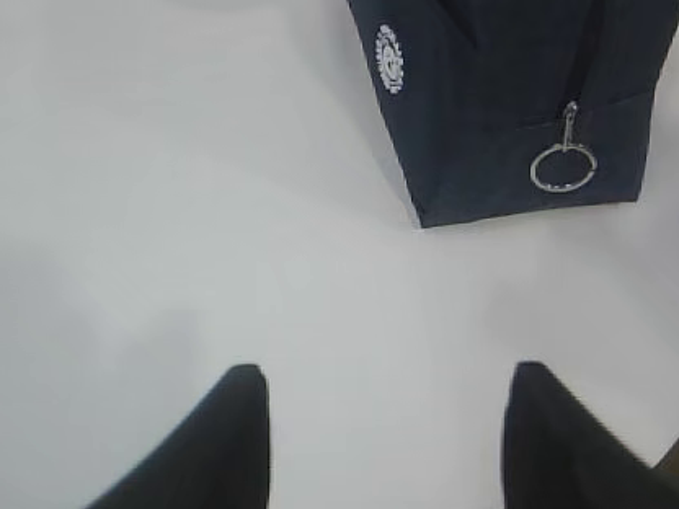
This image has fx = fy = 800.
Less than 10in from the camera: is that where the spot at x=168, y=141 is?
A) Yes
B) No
B
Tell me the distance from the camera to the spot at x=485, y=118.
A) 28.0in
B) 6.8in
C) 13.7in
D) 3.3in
C
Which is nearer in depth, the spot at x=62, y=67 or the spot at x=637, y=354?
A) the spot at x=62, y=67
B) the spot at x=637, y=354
B
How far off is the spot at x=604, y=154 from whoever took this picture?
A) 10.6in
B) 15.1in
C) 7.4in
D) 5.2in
B
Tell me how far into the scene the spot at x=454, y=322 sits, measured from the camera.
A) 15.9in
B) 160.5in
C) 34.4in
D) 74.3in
A
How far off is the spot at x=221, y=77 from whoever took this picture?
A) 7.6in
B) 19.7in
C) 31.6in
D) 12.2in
B
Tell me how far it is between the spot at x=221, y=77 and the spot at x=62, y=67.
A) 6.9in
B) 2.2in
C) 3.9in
C
